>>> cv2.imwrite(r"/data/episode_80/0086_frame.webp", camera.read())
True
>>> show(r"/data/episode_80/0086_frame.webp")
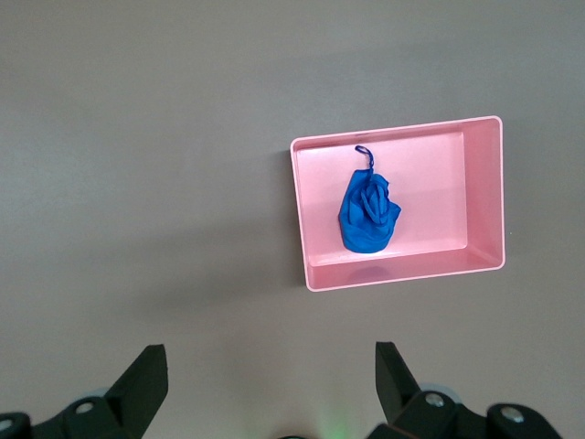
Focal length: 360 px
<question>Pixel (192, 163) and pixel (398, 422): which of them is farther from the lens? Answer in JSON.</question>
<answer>{"estimate": "pixel (192, 163)"}</answer>
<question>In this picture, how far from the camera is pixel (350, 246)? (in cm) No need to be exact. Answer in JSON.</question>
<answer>{"estimate_cm": 65}</answer>
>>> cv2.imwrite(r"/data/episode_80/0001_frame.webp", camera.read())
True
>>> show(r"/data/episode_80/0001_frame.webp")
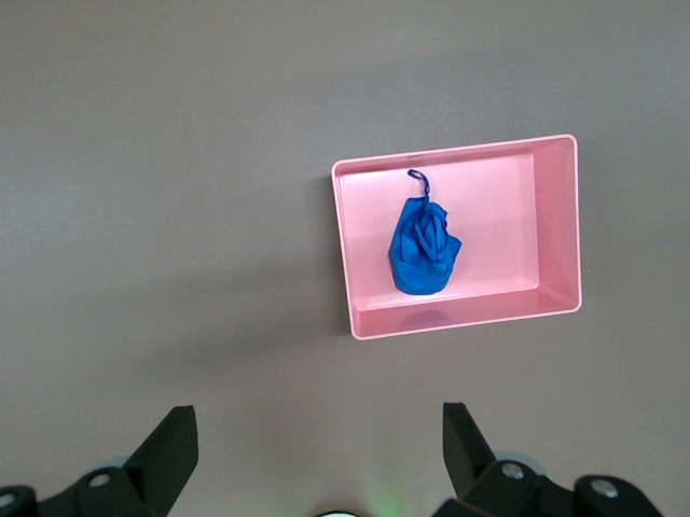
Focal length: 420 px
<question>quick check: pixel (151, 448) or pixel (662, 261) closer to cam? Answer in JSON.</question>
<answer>{"estimate": "pixel (151, 448)"}</answer>
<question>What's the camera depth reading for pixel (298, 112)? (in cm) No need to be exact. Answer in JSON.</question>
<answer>{"estimate_cm": 61}</answer>
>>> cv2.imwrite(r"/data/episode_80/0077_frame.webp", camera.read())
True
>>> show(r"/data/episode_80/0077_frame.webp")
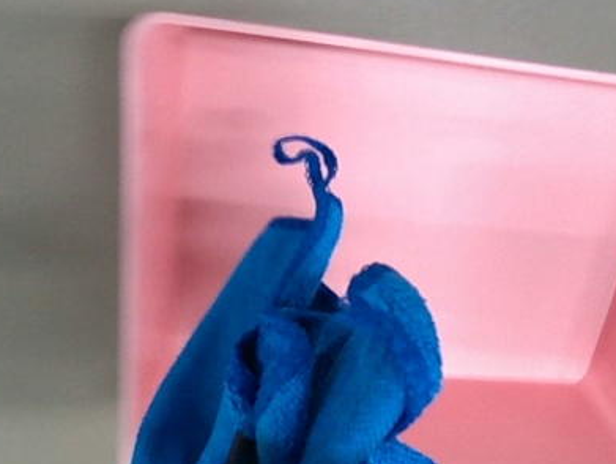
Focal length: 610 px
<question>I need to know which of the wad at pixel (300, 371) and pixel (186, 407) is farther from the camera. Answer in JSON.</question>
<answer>{"estimate": "pixel (186, 407)"}</answer>
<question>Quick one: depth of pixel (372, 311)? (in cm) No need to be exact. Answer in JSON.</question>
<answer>{"estimate_cm": 14}</answer>
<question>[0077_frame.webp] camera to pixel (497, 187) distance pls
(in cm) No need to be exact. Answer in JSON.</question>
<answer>{"estimate_cm": 37}</answer>
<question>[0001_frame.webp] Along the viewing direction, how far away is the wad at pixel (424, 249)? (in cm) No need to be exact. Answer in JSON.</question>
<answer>{"estimate_cm": 62}</answer>
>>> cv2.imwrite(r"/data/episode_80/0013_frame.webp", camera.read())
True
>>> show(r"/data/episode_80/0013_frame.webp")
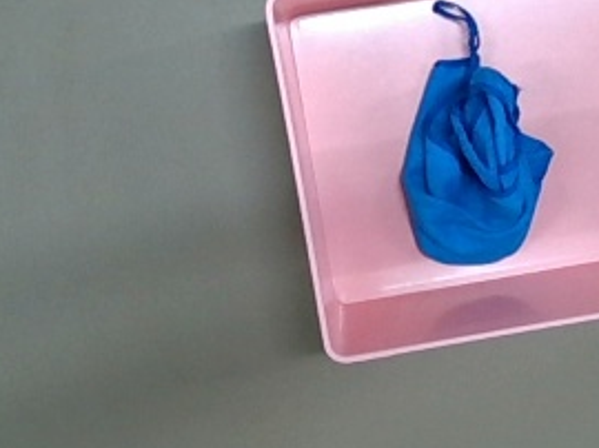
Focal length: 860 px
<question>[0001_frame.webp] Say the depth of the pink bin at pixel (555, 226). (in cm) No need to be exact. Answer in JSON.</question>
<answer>{"estimate_cm": 60}</answer>
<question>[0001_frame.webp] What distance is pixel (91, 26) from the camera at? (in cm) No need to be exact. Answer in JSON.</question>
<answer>{"estimate_cm": 58}</answer>
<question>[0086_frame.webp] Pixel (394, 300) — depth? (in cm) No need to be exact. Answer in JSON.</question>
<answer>{"estimate_cm": 68}</answer>
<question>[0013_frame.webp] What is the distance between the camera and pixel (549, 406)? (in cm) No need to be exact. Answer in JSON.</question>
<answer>{"estimate_cm": 67}</answer>
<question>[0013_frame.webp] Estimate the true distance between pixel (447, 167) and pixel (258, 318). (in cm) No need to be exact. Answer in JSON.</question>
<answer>{"estimate_cm": 18}</answer>
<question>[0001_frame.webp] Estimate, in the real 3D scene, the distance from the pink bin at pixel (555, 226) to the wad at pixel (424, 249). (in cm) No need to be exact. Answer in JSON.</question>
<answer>{"estimate_cm": 19}</answer>
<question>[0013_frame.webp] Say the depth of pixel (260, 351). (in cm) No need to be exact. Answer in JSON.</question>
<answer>{"estimate_cm": 66}</answer>
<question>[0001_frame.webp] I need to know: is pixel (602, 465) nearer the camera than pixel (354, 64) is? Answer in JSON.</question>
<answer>{"estimate": false}</answer>
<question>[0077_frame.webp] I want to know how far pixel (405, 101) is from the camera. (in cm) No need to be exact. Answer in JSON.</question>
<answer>{"estimate_cm": 34}</answer>
